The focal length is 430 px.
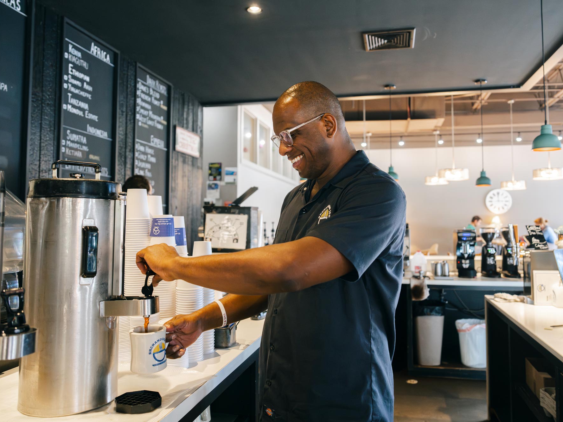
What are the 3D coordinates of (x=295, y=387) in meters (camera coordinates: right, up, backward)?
(0.04, -0.51, -1.24)

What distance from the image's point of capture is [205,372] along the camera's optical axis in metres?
1.39

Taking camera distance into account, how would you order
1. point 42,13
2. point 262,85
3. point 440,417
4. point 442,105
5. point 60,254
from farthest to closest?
point 442,105
point 262,85
point 440,417
point 42,13
point 60,254

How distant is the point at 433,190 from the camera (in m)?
12.3

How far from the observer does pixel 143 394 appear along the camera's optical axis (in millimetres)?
1131

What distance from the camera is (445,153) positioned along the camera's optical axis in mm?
12296

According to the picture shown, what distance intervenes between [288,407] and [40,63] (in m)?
2.69

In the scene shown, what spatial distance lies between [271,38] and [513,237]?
3474 mm

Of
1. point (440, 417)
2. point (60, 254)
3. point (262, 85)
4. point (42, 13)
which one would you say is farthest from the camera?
point (262, 85)

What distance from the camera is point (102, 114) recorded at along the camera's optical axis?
342 centimetres

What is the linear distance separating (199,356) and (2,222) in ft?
2.66

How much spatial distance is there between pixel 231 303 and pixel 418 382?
11.6ft

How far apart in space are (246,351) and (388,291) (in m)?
0.69

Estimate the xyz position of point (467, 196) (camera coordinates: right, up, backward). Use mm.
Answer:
(5224, 409, -12070)

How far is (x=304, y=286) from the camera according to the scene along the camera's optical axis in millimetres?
1061

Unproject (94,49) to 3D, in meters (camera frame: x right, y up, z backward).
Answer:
(-1.43, 1.23, -3.32)

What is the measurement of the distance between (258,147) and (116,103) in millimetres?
4768

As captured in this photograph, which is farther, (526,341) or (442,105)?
(442,105)

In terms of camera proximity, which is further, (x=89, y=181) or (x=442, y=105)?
(x=442, y=105)

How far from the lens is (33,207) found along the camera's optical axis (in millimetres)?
1032

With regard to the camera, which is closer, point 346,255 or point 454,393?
point 346,255

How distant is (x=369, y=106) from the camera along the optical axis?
337 inches

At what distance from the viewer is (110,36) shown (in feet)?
10.9
